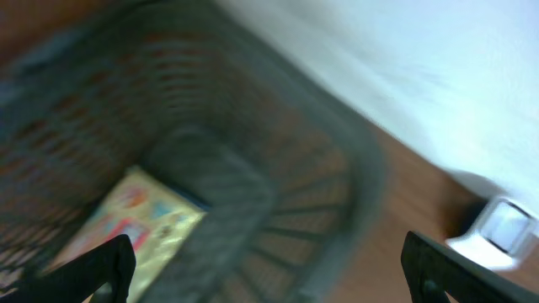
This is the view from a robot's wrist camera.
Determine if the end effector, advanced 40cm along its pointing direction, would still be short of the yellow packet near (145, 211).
Nope.
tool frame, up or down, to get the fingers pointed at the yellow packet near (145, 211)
Down.
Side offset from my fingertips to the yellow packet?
Left by 18.4cm.
